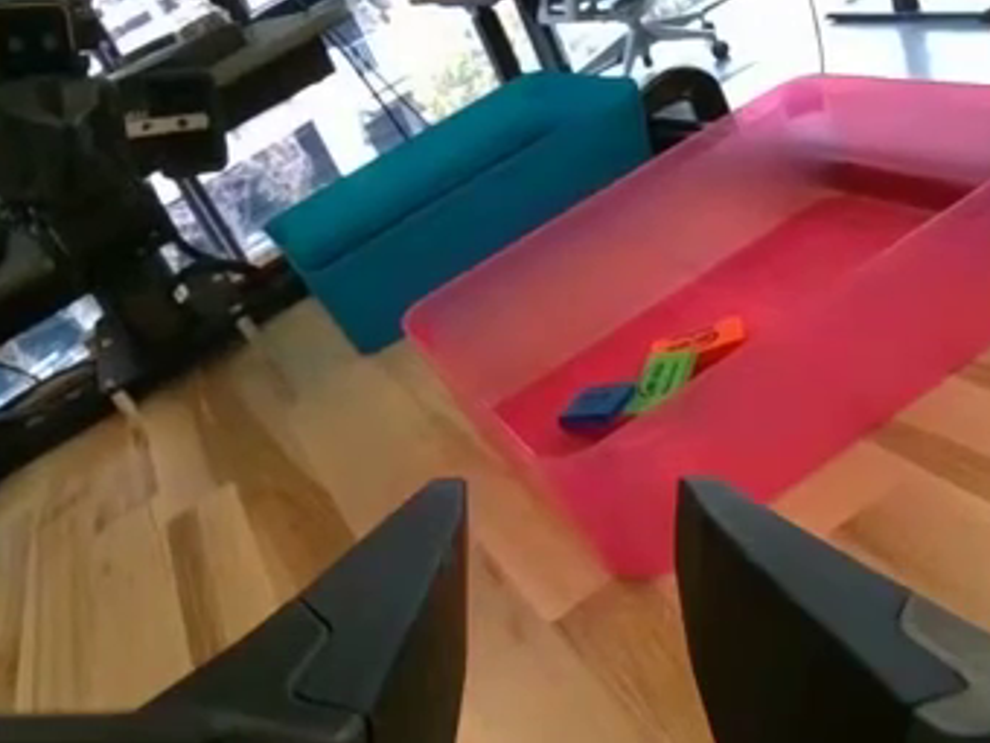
Input: What advance is still needed to bring the fingertips level with the pink bin @ (x=866, y=219)? Use millimeters. Leave out the unit.
Output: 382
Input: Before grasping the pink bin @ (x=866, y=219), should you move the gripper right?
Output: Yes
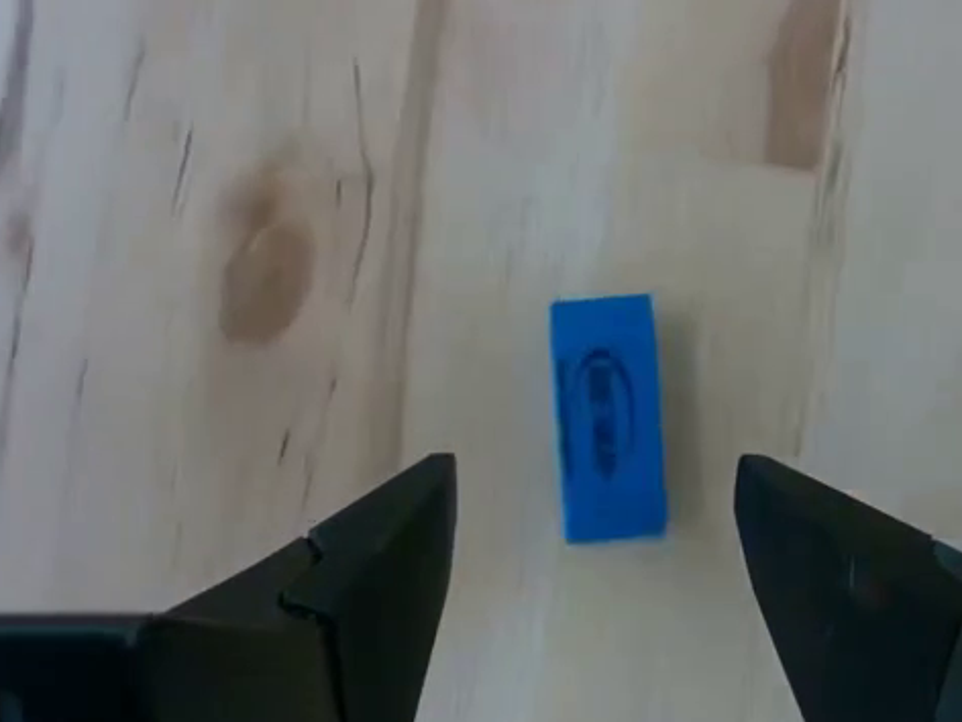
Input: What advance is still needed to bring the fingertips level with the blue eraser @ (x=606, y=343)? Use millimeters. Leave out the unit.
Output: 33
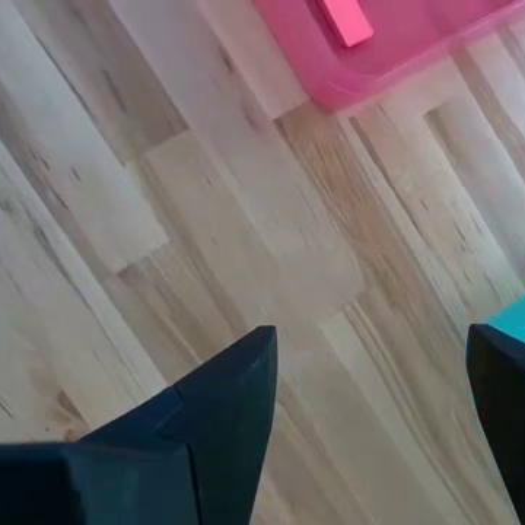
Input: What advance is still needed to bring the fingertips level with the pink eraser @ (x=343, y=24)? Use millimeters. Leave out the unit.
Output: 235
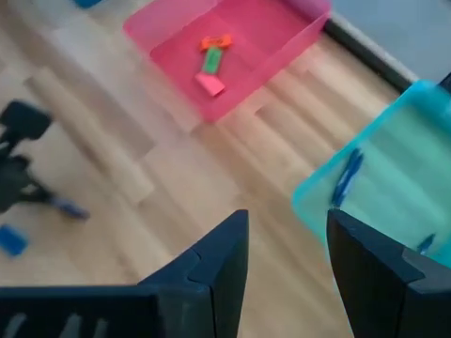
Input: What advance is still needed to bring the fingertips level with the blue pen @ (x=356, y=158)? Use millimeters. Leave out the unit.
Output: 323
